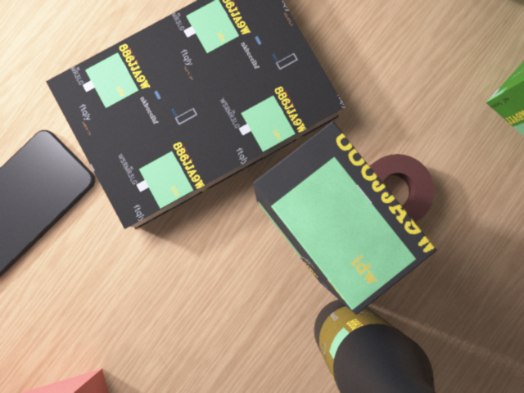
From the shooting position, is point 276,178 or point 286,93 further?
point 286,93

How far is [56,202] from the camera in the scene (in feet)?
1.374

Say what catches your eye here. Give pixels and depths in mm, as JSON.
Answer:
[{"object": "box", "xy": [341, 219], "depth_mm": 258}]

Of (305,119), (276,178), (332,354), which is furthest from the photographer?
(305,119)

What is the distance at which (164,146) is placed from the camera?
0.396m

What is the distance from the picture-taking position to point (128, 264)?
0.422 m

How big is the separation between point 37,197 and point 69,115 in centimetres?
8.6

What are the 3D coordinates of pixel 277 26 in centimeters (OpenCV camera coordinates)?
(1.4, -15.6, 40.5)

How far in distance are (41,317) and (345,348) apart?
0.964 feet

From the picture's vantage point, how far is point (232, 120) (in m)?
0.398

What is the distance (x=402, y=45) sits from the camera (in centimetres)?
43.9

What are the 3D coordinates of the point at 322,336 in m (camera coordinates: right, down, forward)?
(0.049, 0.115, 0.363)

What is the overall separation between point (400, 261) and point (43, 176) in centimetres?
33.7

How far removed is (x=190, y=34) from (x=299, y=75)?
107 mm

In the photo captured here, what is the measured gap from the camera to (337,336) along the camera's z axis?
0.319m

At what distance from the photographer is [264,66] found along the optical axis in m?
0.402

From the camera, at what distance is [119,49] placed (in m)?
0.404

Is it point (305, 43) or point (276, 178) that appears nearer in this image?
point (276, 178)
